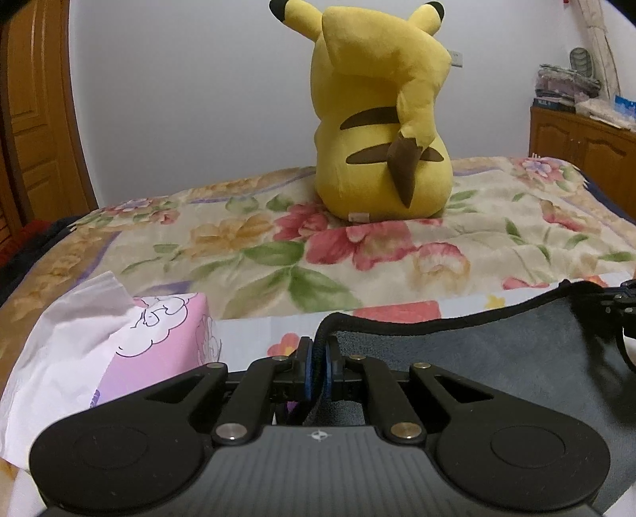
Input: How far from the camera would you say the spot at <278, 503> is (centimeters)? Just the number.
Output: 3.9
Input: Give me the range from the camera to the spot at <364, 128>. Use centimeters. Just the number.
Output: 38.8
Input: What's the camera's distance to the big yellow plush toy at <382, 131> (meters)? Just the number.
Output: 0.378
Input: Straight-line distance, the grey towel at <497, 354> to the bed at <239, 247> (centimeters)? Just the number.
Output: 35.7
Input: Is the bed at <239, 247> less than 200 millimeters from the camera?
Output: no
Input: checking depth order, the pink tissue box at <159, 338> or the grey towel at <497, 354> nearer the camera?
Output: pink tissue box
